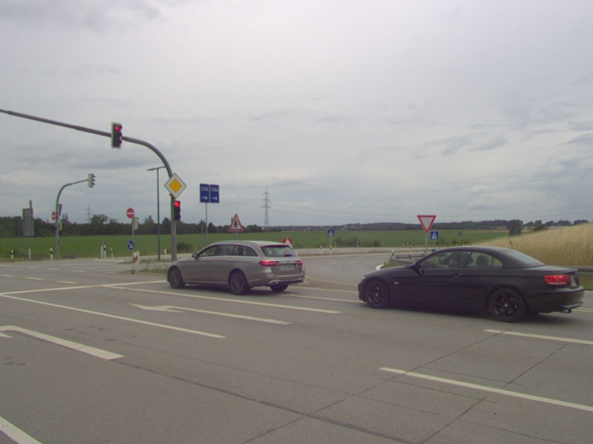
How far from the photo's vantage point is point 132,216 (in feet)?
117

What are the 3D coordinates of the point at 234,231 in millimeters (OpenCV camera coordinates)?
(-3653, 536, 28687)

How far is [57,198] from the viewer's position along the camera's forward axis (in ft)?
135

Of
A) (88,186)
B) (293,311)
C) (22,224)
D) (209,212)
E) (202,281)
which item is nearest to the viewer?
(293,311)

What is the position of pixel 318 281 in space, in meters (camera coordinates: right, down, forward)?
(0.86, 2.30, 19.39)

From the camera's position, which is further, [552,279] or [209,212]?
[209,212]

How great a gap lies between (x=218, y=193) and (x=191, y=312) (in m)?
14.7

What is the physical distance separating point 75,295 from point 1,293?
8.87 feet

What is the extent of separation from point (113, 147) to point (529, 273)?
664 inches

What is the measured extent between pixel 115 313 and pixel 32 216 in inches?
1447

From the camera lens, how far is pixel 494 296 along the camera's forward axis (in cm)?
903

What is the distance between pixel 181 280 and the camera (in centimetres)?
1498

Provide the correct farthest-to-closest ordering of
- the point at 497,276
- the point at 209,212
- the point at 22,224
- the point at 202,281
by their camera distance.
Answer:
1. the point at 22,224
2. the point at 209,212
3. the point at 202,281
4. the point at 497,276

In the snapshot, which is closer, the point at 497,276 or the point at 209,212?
the point at 497,276

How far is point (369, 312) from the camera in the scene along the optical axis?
10.2 metres

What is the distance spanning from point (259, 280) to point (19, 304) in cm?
585

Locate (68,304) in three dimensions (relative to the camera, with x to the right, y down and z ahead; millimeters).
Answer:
(-5441, 1925, 11588)

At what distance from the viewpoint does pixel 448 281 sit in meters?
9.62

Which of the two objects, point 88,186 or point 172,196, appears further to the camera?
point 88,186

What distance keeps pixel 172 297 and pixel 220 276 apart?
1493 millimetres

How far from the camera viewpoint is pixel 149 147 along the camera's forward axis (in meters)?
21.9

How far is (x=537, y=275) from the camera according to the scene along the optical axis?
8.63 metres

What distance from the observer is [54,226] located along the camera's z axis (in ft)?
135
